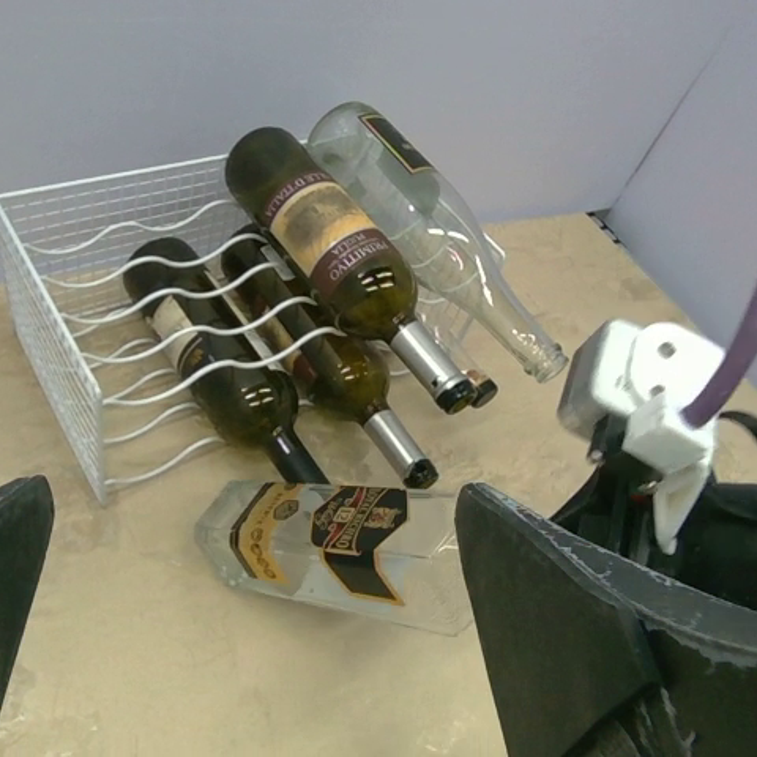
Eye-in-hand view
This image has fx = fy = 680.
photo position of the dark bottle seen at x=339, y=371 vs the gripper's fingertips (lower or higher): higher
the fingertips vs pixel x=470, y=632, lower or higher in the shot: higher
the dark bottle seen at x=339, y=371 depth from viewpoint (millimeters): 575
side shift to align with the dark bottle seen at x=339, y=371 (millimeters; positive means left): -52
